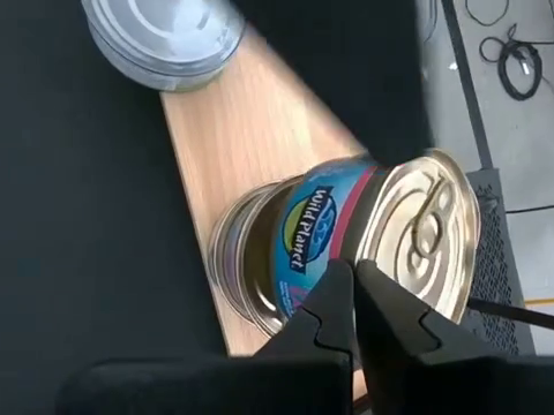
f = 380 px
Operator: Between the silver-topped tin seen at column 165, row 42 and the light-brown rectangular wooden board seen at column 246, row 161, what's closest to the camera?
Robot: The silver-topped tin.
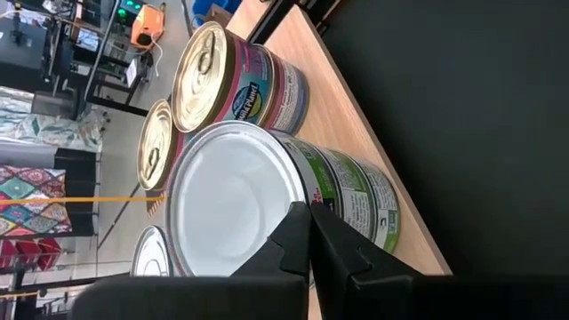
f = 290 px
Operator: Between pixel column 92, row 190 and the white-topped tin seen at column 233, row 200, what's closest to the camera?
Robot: The white-topped tin seen at column 233, row 200.
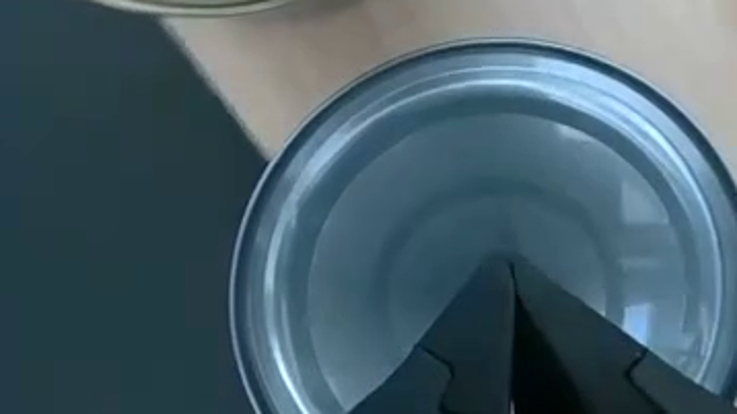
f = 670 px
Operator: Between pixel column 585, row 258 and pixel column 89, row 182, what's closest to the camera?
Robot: Pixel column 585, row 258.
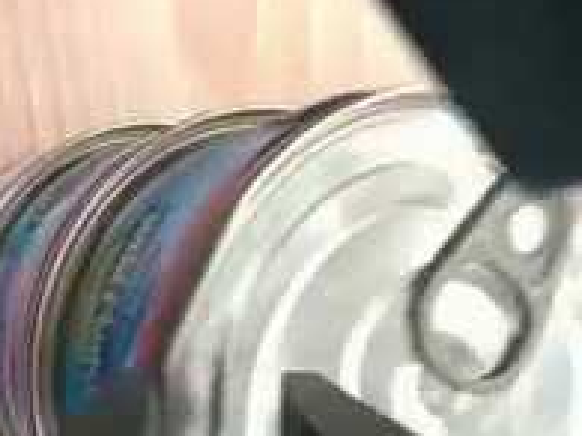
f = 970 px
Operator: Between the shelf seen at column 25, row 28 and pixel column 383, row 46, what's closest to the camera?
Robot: The shelf seen at column 25, row 28.
